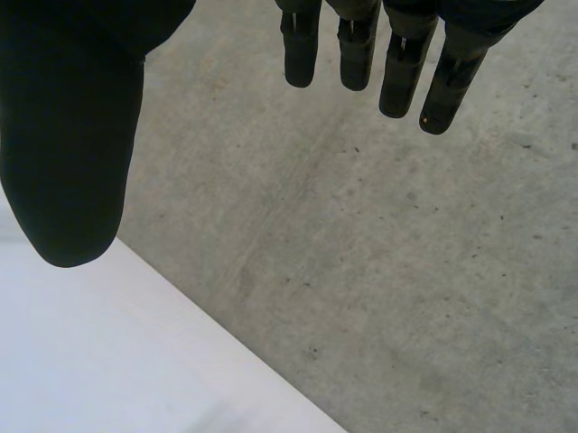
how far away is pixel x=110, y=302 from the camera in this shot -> 22.8 in
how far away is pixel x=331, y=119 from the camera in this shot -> 26.6 in
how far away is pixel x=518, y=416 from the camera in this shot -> 21.3 in
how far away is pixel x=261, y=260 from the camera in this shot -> 27.2 in
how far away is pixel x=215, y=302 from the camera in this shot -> 28.1 in
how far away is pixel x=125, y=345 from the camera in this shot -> 19.8 in
